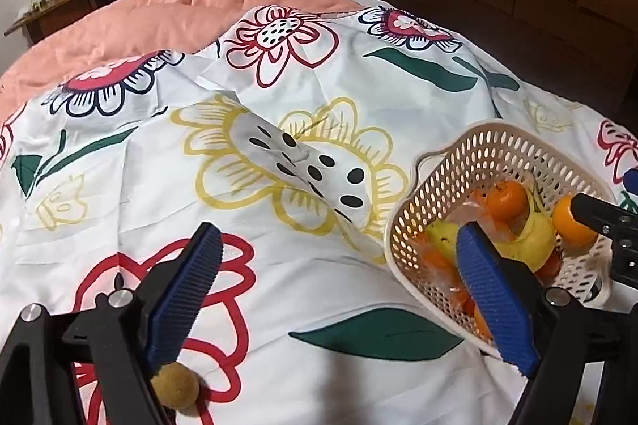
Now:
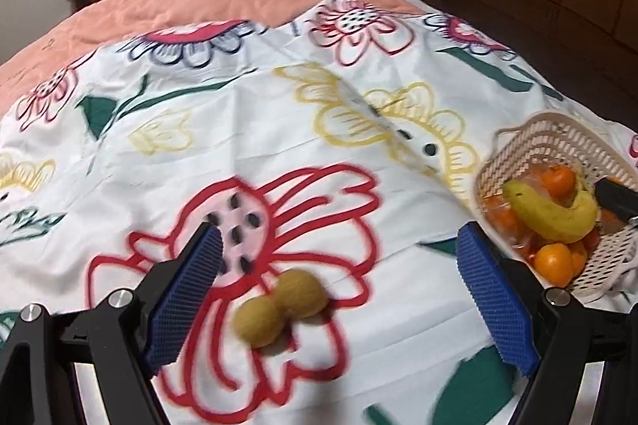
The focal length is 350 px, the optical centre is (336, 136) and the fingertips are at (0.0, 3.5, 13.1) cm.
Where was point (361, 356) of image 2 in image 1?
out of view
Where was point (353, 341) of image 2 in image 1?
out of view
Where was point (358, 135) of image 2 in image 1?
[242, 191]
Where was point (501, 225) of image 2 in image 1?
[432, 266]
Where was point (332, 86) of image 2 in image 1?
[225, 128]
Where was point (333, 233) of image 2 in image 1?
[206, 317]
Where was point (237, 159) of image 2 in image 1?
[121, 232]
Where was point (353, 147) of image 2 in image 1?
[234, 208]
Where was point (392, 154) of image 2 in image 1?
[277, 213]
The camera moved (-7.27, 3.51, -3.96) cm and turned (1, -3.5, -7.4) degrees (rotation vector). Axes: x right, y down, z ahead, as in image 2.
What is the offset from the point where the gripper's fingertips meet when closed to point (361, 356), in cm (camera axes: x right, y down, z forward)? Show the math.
Match in image 1: out of view, so can't triangulate
Estimated depth ~ 14.7 cm
Right of the camera ~ 1.2 cm
Down from the camera ~ 10.8 cm
Offset = (right, down, depth) - fingertips = (1.2, 10.8, 14.7) - (0.0, 3.5, 13.1) = (1.2, 7.3, 1.6) cm
Between the fingers? no
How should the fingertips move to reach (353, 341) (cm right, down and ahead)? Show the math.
Match in image 1: out of view, so can't triangulate
Estimated depth ~ 15.5 cm
Right of the camera ~ 0.9 cm
Down from the camera ~ 10.4 cm
Offset = (right, down, depth) - fingertips = (0.9, 10.4, 15.5) - (0.0, 3.5, 13.1) = (0.9, 6.9, 2.4) cm
Between the fingers? no
